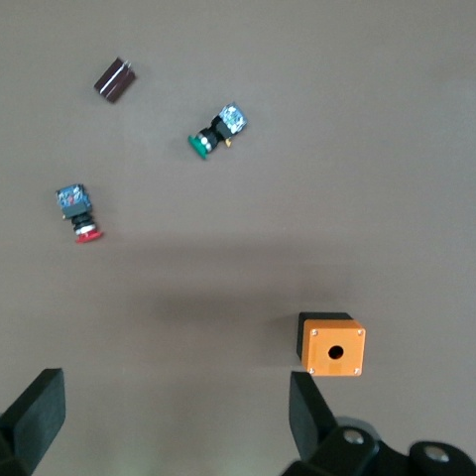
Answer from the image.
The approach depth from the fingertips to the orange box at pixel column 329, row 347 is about 13.9 inches.
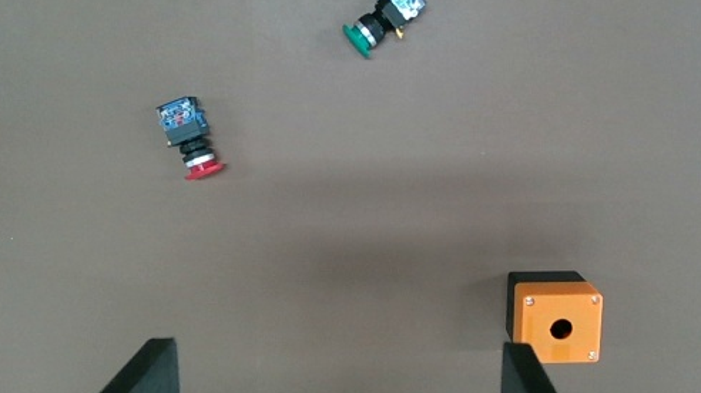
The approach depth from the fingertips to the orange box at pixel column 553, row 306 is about 13.8 inches.
